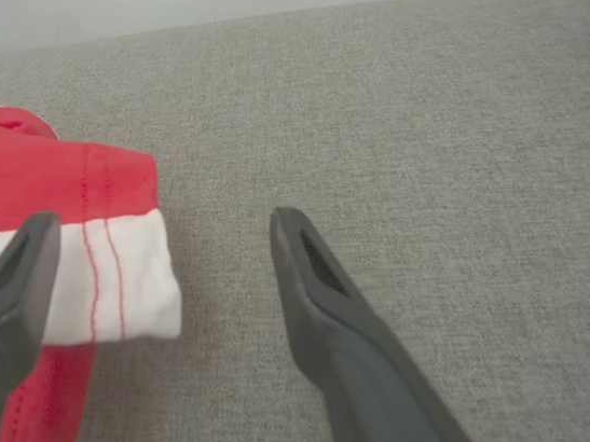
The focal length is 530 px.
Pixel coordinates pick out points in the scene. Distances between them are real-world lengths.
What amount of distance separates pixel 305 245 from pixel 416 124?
102 mm

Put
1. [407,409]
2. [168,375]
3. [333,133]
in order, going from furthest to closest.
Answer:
[333,133] → [168,375] → [407,409]

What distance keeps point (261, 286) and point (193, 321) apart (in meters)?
0.020

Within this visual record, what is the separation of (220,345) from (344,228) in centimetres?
4.9

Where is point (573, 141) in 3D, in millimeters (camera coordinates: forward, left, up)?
(181, -84, 25)

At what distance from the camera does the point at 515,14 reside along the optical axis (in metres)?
0.239

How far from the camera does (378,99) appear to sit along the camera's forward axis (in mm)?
194

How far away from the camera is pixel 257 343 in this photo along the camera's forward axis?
127 mm

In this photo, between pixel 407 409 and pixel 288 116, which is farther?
pixel 288 116

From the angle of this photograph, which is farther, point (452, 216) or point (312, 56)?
point (312, 56)

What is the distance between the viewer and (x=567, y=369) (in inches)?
5.18

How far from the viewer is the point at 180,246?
14.5cm

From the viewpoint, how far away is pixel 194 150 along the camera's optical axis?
17.3 cm

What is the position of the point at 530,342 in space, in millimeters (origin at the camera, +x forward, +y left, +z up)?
(134, -51, -27)

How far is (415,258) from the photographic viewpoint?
0.147 m

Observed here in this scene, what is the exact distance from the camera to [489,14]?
0.240 m

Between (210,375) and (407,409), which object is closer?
(407,409)

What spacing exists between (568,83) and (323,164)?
97 millimetres

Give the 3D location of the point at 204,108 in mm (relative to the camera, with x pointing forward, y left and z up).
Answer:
(190, 33, 41)

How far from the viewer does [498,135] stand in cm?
18.2

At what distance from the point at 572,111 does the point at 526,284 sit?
77 mm

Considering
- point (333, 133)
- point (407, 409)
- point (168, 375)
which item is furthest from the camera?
point (333, 133)

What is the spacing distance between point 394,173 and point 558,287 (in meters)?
0.051
